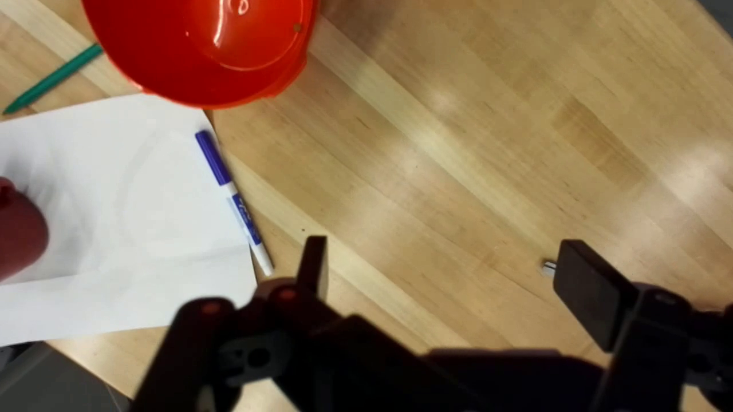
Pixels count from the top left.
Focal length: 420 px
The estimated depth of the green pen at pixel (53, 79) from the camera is 0.33 m.
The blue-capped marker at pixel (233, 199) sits 0.35 m from the camera.
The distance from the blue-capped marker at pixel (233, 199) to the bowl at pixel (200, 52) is 0.12 m.
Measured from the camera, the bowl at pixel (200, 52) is 0.32 m away.
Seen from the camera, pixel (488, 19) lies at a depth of 0.30 m.
